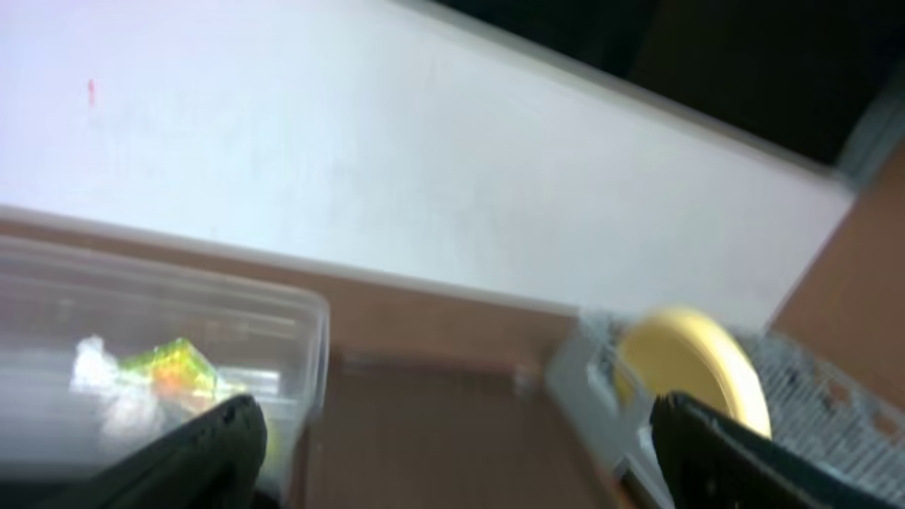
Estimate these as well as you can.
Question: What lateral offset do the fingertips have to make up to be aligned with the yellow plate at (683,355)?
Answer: 22.6 cm right.

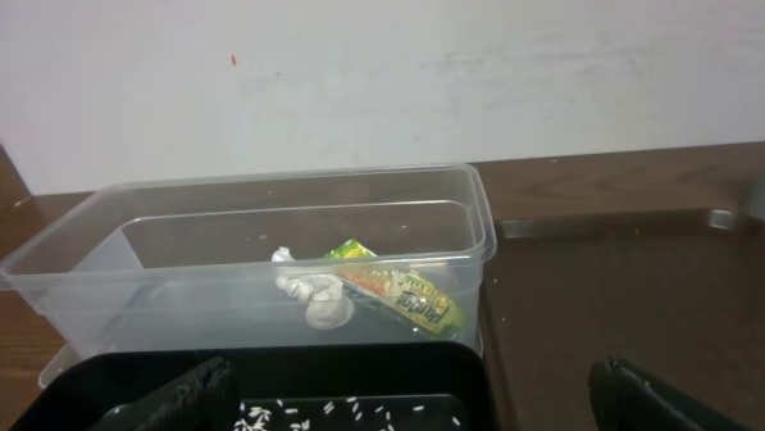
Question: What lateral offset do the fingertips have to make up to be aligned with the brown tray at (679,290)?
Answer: 22.6 cm right.

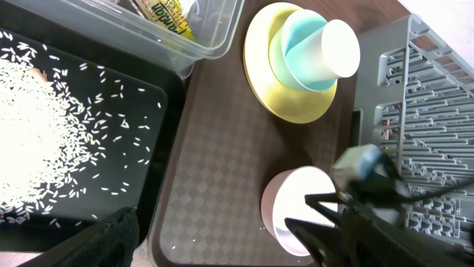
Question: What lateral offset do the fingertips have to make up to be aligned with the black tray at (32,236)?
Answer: 18.6 cm left.

